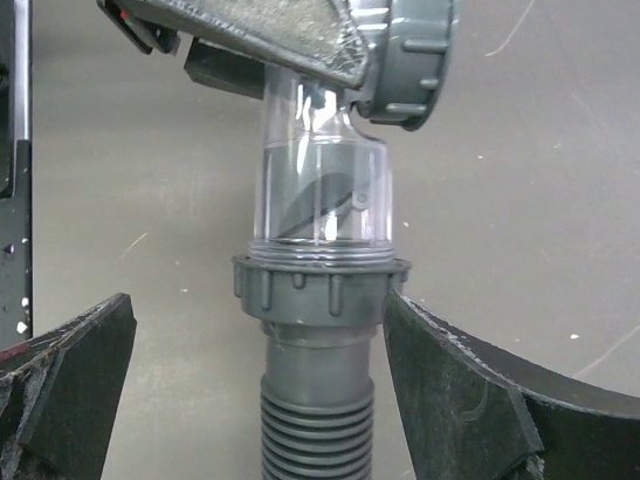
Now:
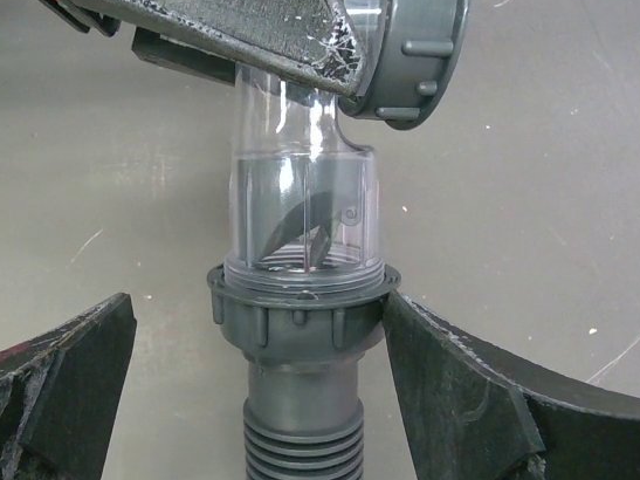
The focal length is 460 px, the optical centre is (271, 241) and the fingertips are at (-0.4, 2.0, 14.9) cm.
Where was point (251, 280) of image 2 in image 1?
[268, 252]
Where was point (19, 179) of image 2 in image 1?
[79, 189]
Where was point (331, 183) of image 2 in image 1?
[342, 165]
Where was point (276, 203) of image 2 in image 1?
[292, 183]
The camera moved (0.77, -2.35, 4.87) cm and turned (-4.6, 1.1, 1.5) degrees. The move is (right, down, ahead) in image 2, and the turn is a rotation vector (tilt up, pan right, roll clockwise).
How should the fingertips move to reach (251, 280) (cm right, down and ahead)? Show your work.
Same point in image 1: (268, 252)
Lens distortion: small
Without the rotation = (268, 252) rotated by (4.6, -1.1, -1.5) degrees = (259, 215)
Shift in y = 215 − 280 = -65 px
Pixels from centre = 215 − 241 = -26 px
Depth = (focal length × move down − pixels from centre × move ahead) / shift = (460 × (-2.35) − (-26) × 4.87) / (-65) = (-1081 − (-126.62)) / (-65) = -954.38 / (-65) = 14.7 cm
Right of the camera = (x − centre x) × depth / focal length = (251 − 271) × 14.7 / 460 = -0.6 cm
Down from the camera = (y − centre y) × depth / focal length = (280 − 241) × 14.7 / 460 = 1.2 cm
From the fingertips = (right, down, depth) − fingertips = (-0.6, 1.2, 14.7) − (-0.4, 2.0, 14.9) = (-0.2, -0.8, -0.2) cm
Is that point where the fingertips would close? yes
